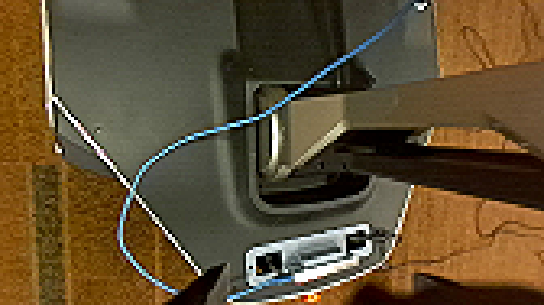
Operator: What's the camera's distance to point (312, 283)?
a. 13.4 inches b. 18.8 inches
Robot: b.
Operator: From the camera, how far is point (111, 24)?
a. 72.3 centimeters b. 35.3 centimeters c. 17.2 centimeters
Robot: b.
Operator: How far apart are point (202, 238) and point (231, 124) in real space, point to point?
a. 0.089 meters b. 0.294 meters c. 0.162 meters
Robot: c.
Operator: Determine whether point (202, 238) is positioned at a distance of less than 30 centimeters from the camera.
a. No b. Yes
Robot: a.
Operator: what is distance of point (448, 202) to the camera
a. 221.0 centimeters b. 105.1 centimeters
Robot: b.
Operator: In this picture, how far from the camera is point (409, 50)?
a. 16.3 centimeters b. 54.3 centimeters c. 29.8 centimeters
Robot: b.
